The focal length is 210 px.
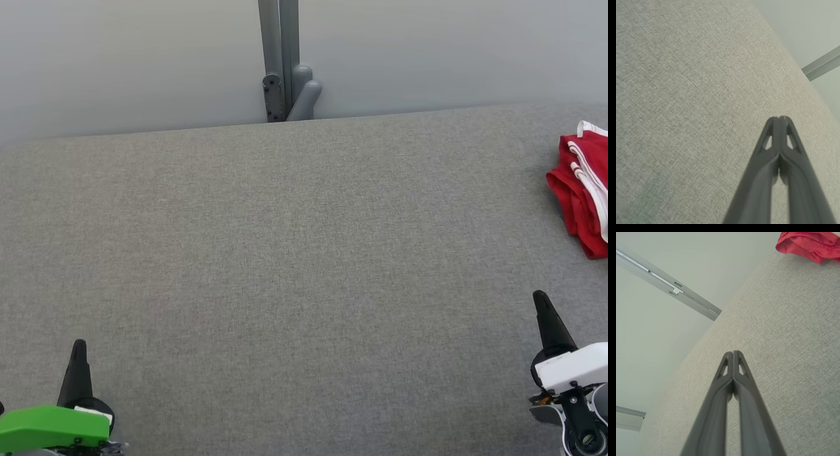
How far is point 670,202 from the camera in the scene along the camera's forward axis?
15.0cm

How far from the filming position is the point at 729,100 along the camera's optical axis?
0.715 feet

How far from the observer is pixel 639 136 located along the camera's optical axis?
154 millimetres

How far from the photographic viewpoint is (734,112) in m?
0.22

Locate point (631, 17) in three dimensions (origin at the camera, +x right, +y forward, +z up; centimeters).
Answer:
(-7.7, 18.5, 7.8)

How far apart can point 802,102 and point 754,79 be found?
4.65 inches

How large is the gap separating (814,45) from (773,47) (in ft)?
1.33

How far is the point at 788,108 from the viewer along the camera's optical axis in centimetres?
29.2

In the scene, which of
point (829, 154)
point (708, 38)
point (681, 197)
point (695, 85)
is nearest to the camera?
point (681, 197)

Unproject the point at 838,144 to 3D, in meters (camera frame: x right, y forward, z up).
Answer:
(0.219, 0.377, -0.064)

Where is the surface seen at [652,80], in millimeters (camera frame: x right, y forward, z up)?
(-57, 174, 25)

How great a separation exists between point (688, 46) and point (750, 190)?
179 millimetres

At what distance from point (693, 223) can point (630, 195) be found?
0.05 m

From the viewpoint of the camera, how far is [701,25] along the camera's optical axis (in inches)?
9.46

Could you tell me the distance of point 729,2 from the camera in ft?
1.02

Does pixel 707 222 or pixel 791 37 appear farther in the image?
pixel 791 37

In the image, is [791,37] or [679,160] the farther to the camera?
[791,37]

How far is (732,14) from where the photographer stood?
0.30 metres

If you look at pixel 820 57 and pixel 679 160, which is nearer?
pixel 679 160

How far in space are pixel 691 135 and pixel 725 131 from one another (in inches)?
1.37

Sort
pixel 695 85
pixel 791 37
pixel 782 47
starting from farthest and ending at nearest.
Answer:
pixel 791 37 → pixel 782 47 → pixel 695 85

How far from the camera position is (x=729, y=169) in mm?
186

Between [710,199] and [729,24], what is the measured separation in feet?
0.72
